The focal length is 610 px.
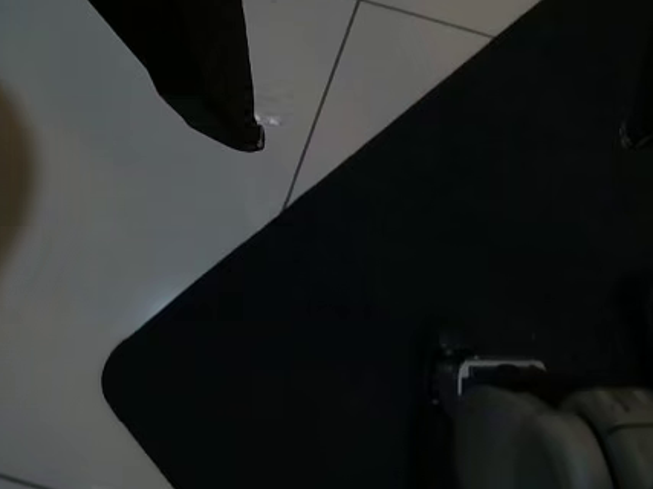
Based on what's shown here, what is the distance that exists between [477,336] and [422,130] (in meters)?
0.22

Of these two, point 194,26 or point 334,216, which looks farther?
point 334,216

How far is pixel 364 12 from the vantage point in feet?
2.23

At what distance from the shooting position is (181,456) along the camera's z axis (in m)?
0.56

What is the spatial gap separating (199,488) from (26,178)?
0.34 m

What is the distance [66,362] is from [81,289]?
68 millimetres

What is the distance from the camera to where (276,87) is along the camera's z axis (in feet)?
2.15

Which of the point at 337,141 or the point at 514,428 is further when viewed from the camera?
the point at 337,141

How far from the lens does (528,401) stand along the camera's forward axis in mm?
269

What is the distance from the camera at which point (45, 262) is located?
0.60m

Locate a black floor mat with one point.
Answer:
(409,292)

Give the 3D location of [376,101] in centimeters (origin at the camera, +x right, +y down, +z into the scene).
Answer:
(5.5, -15.5, 64.9)

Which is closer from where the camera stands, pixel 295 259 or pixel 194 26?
pixel 194 26

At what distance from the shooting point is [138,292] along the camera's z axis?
59.7cm

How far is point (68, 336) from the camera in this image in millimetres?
587

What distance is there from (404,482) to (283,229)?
262 mm

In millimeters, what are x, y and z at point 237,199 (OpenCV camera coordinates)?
(-88, -45, 622)

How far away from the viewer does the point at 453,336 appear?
58.1cm
